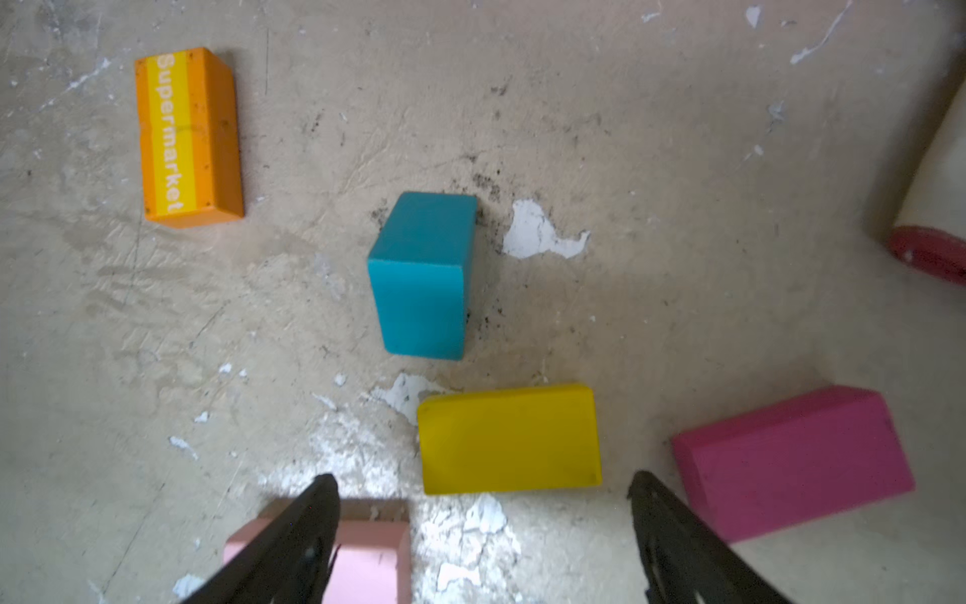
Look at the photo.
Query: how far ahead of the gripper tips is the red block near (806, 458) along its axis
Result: 1.0 centimetres
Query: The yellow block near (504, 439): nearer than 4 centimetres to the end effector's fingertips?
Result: yes
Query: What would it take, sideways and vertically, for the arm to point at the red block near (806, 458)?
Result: right by 10.0 centimetres, up by 0.0 centimetres
